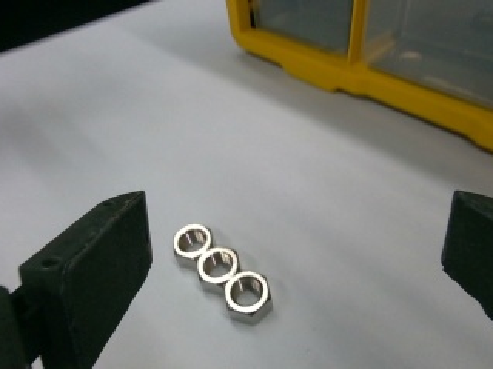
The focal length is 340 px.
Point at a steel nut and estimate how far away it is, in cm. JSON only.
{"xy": [247, 283], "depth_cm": 16.2}
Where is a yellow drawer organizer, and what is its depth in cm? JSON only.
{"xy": [478, 65], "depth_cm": 19.9}
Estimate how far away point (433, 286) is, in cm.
15.7
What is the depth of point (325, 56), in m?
0.273
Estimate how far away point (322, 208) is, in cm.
19.5
